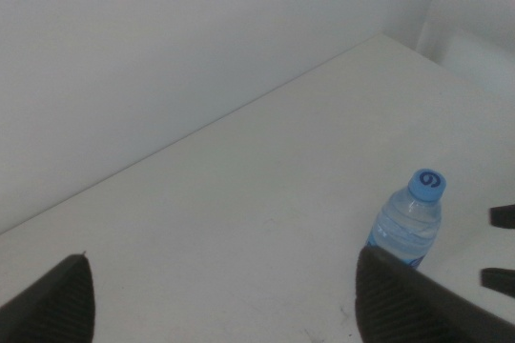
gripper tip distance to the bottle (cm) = 38.9
